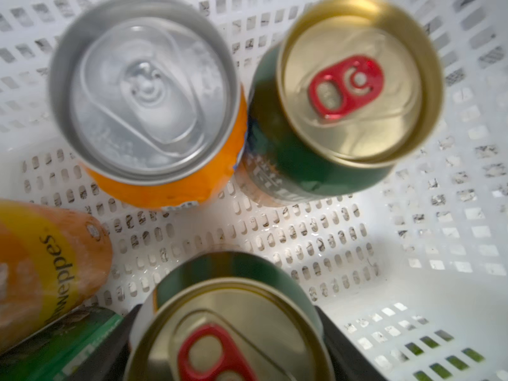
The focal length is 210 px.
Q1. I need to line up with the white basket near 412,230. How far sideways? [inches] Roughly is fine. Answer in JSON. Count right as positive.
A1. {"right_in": 5}

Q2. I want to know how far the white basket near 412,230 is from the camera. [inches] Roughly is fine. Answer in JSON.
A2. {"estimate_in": 6}

